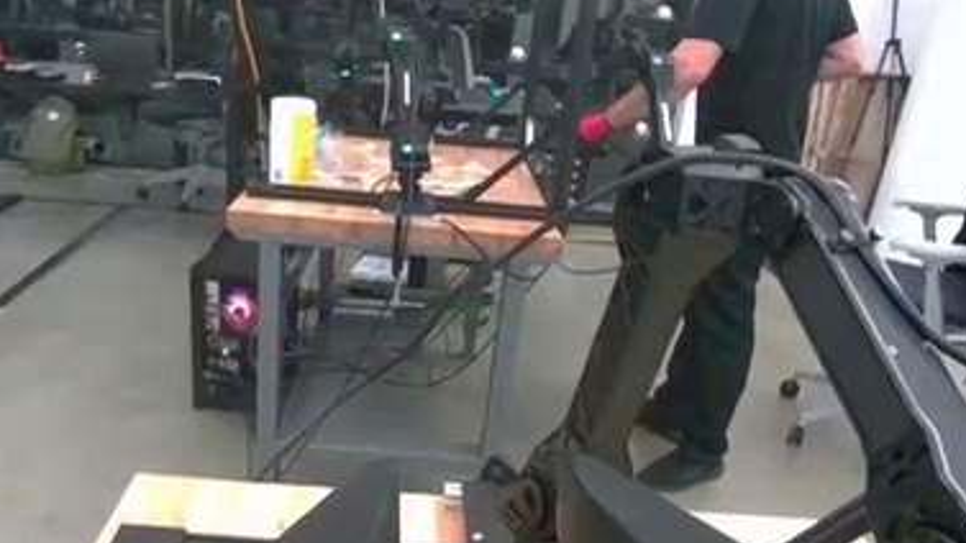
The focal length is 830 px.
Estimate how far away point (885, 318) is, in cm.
41.0
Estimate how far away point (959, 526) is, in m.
0.356
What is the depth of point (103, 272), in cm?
380.2
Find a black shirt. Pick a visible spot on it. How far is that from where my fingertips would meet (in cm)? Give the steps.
Where the fingertips would meet: pixel (489, 488), depth ≈ 11.0 cm
Black shirt: pixel (775, 11), depth ≈ 198.3 cm
Ahead = object depth - fingertip depth = 198.3 - 11.0 = 187.3 cm
Right of the fingertips ≈ 86.1 cm
Down from the fingertips ≈ -81.8 cm
Distance = sqrt(ahead^2 + right^2 + down^2) = sqrt(187.3^2 + 86.1^2 + (-81.8)^2) = 221.8 cm
